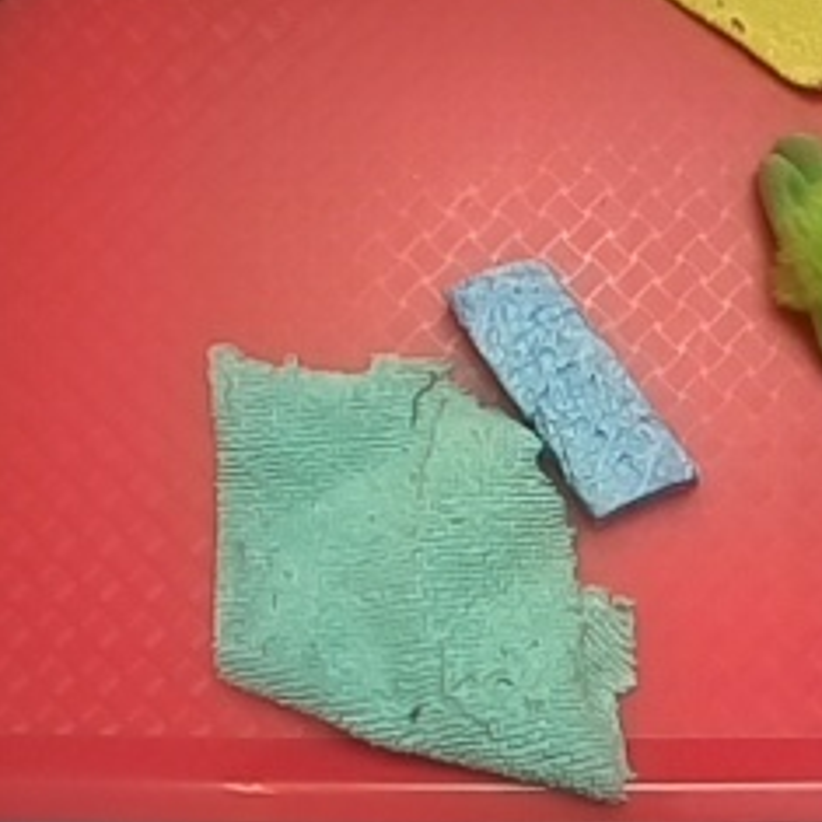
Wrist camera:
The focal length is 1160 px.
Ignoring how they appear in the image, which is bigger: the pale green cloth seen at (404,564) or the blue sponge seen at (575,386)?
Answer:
pale green cloth
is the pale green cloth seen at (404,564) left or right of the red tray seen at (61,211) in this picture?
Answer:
right
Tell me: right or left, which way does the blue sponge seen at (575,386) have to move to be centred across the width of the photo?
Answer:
left
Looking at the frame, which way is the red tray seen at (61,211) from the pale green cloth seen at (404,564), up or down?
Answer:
up
